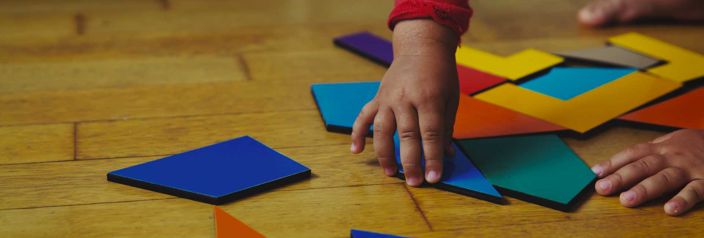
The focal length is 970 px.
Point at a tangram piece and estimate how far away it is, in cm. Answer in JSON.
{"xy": [584, 102], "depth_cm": 79.0}
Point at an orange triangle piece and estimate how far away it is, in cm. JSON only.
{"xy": [494, 121], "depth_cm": 75.1}
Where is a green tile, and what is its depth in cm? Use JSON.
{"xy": [531, 168], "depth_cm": 68.4}
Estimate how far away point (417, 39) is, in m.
0.669
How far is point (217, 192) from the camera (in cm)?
64.6
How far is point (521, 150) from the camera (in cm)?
71.0
